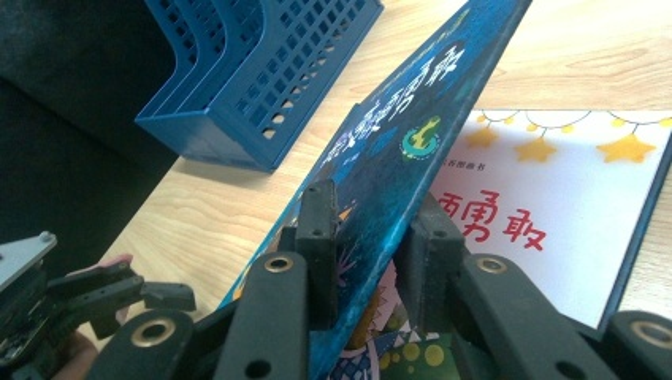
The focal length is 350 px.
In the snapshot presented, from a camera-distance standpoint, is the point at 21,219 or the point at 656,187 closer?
the point at 656,187

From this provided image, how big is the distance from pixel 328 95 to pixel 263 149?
98 mm

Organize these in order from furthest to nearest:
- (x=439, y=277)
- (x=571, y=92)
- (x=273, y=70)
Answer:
(x=273, y=70) > (x=571, y=92) > (x=439, y=277)

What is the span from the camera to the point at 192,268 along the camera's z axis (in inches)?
13.22

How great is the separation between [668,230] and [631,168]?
0.034 metres

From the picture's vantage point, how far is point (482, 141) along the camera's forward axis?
0.716 ft

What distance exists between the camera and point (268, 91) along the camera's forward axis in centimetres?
33.8

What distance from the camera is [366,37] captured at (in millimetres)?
409

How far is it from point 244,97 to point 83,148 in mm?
991

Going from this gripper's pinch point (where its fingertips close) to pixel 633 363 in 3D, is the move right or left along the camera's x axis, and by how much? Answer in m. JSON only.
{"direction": "right", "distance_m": 0.035}

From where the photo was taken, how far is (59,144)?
1002mm

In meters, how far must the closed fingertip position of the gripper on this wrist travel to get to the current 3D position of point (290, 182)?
0.216

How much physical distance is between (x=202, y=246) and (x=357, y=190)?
259 mm

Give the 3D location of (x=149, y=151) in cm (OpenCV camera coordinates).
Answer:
(-62.7, -13.0, 115.8)

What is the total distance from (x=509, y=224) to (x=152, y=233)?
0.423 metres

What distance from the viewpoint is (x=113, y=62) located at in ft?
3.511

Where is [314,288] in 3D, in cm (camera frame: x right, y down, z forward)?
(-0.5, 2.2, 7.6)

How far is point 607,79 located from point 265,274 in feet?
0.737

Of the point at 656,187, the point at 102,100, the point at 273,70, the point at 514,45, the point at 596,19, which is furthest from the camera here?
the point at 102,100

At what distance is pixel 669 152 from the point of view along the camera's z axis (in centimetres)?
15.3

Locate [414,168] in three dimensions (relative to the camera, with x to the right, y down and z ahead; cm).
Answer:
(2.2, -0.6, 9.4)

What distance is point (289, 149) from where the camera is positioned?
358 millimetres

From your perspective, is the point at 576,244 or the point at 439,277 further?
the point at 576,244

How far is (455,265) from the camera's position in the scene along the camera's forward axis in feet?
0.242

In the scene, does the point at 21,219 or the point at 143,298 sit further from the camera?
the point at 21,219

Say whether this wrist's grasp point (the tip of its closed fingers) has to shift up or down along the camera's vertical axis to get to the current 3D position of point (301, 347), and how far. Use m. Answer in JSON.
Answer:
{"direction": "down", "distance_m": 0.017}

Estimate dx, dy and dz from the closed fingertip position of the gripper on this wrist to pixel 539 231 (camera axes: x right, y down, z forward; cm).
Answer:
(9.0, 1.4, 5.4)
